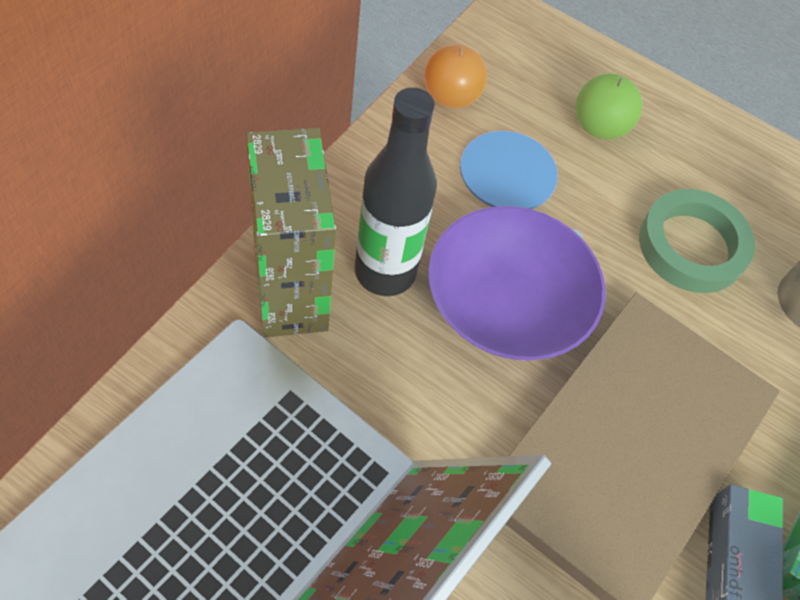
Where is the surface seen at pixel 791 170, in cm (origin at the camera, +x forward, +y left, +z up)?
(95.9, -42.6, 14.1)

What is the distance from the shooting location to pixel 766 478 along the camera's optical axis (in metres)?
0.775

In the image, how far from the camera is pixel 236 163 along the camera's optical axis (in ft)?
3.937

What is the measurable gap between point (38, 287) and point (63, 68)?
0.268 metres

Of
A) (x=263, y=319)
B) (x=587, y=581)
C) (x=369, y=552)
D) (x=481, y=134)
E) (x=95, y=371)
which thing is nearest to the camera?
(x=369, y=552)

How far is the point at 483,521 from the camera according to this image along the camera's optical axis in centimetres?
55.2

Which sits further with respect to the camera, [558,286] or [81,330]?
[81,330]

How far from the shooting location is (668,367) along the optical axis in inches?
31.17

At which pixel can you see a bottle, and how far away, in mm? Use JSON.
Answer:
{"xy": [397, 199], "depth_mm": 700}

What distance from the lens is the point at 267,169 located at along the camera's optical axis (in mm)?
679

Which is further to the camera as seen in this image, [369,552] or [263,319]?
[263,319]

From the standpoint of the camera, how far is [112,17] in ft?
2.694

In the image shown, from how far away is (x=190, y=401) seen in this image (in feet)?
2.433

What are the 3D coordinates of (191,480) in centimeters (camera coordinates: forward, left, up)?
(70.8, 16.8, -14.5)

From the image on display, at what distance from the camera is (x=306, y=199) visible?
0.669 metres

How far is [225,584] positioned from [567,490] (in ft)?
0.926

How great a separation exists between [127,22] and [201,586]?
1.724 ft

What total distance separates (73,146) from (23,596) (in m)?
0.438
